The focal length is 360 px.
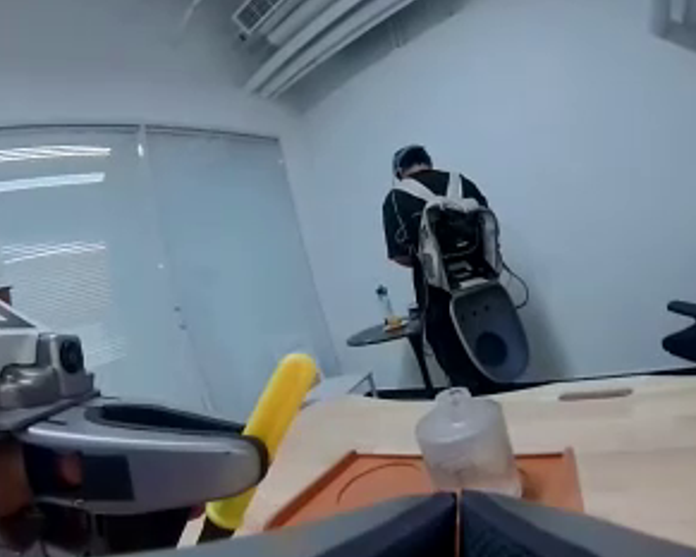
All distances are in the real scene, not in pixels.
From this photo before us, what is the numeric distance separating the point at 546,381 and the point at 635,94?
1729 millimetres

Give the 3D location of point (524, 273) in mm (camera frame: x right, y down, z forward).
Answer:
(1009, -42, 1918)

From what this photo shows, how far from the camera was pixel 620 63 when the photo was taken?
54.91 inches

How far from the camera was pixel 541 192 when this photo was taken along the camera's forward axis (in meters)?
1.79

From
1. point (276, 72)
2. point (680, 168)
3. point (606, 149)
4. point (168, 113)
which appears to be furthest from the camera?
point (276, 72)

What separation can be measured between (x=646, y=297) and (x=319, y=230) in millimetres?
2336

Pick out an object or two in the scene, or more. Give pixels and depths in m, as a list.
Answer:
- screwdriver (266,407): 0.162 m

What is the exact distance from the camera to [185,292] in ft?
7.41

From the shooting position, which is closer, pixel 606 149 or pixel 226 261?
pixel 606 149

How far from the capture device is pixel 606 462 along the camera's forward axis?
0.29 metres

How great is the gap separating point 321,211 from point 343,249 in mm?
364

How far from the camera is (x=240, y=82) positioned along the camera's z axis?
2.72m

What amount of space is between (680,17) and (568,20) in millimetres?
609

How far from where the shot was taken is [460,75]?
2.04 meters

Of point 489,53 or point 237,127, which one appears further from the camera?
point 237,127

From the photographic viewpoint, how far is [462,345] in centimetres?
143.9

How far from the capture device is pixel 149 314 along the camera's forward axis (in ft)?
6.89

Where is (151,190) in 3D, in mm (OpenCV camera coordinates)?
(-1224, -546, 2240)
